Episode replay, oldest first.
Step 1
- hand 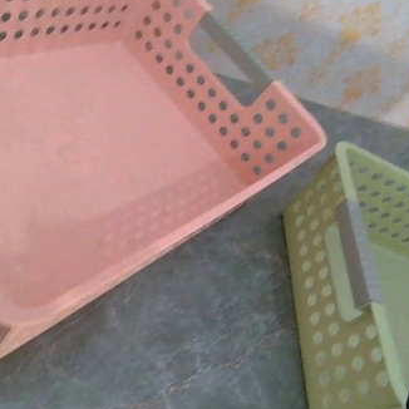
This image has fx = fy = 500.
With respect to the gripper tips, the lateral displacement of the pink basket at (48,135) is 8.0 centimeters left.
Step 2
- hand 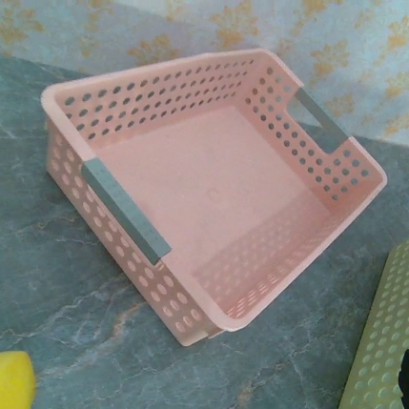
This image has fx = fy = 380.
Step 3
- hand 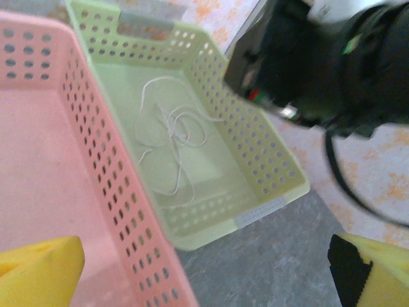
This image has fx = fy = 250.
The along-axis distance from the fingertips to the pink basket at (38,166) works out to 13.6 centimeters.
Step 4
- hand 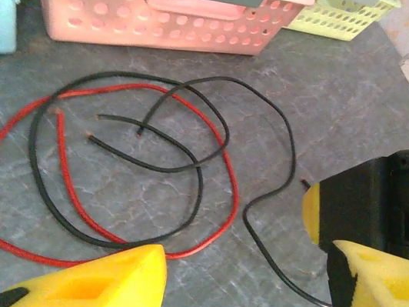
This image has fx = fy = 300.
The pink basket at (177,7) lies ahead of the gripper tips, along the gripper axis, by 17.0 centimeters.
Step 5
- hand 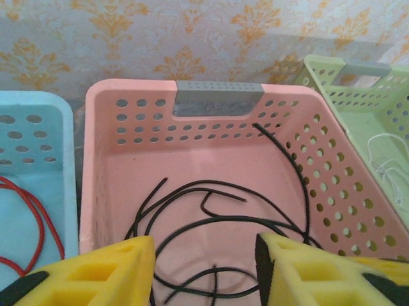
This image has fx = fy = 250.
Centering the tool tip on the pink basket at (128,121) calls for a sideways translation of 6.3 centimeters left.
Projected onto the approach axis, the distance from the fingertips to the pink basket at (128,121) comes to 12.7 centimeters.
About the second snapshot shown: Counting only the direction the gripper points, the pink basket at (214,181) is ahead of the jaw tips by 31.2 centimeters.
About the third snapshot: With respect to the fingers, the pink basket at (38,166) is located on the left.
